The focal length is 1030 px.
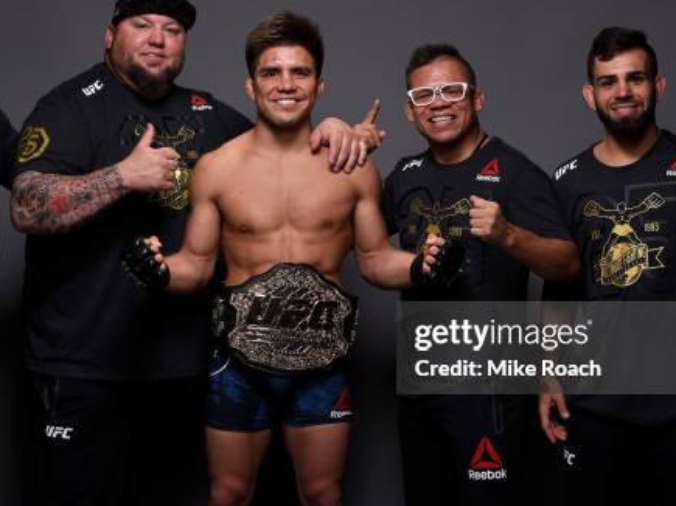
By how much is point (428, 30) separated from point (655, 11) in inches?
34.9

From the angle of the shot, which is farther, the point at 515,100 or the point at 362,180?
the point at 515,100

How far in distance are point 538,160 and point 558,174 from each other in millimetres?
814

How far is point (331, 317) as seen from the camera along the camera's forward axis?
10.1 feet

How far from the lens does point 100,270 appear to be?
317 centimetres

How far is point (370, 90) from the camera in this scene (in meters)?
4.10

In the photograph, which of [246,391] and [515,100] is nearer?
[246,391]

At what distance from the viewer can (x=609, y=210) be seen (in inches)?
123

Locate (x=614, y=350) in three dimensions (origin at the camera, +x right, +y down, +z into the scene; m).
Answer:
(0.84, 0.29, 3.14)

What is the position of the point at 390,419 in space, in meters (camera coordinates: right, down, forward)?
(0.21, 0.66, 4.07)

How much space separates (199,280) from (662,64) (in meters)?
2.12

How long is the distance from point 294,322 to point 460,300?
56 cm

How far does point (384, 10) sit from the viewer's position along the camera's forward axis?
13.5 feet

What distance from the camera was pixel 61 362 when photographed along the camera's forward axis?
3.15m

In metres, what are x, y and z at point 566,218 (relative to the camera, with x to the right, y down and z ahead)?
(0.71, -0.11, 3.22)

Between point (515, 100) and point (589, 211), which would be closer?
point (589, 211)

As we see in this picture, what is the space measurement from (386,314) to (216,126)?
46.0 inches

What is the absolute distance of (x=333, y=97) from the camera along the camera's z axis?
4.09 metres

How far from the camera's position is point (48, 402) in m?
3.16

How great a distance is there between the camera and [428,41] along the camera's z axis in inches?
162

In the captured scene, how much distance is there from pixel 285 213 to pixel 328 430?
0.67 metres
